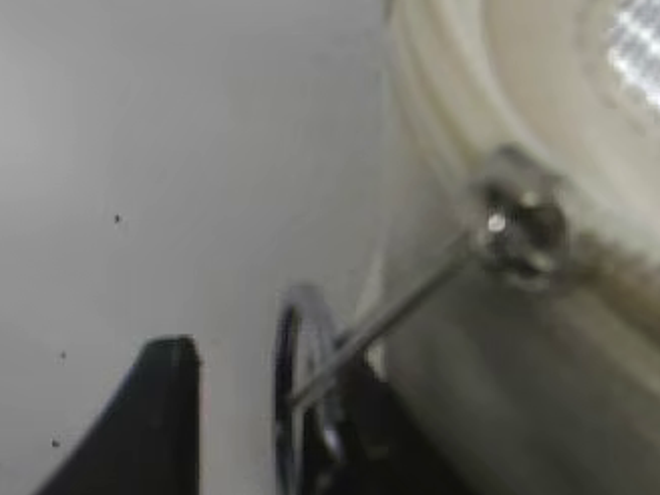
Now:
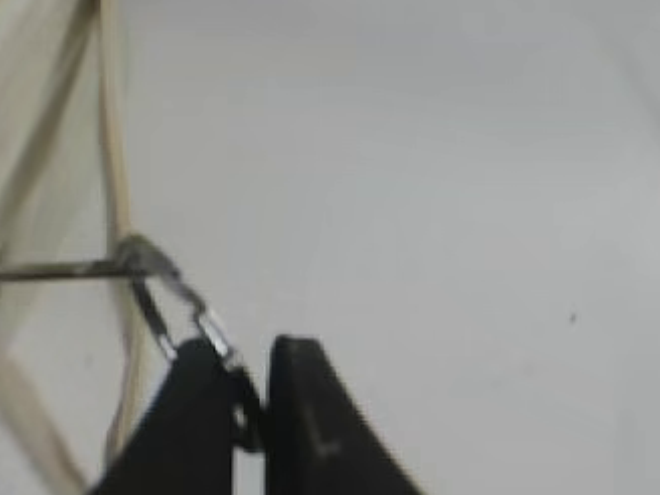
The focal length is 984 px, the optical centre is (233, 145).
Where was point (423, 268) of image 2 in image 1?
out of view
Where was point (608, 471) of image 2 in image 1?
out of view
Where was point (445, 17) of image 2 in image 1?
out of view
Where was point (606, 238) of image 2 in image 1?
out of view
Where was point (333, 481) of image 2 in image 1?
on the gripper
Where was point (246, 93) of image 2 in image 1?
out of view
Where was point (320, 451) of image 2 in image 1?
on the gripper
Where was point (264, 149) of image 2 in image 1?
out of view
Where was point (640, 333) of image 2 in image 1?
out of view
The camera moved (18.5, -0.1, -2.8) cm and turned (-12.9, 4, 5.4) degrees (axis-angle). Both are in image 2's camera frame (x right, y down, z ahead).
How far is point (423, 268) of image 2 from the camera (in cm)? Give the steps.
In image 1: out of view, so can't triangulate
Depth ≈ 26.9 cm
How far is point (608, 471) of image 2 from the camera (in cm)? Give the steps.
In image 1: out of view, so can't triangulate
Depth ≈ 25.8 cm
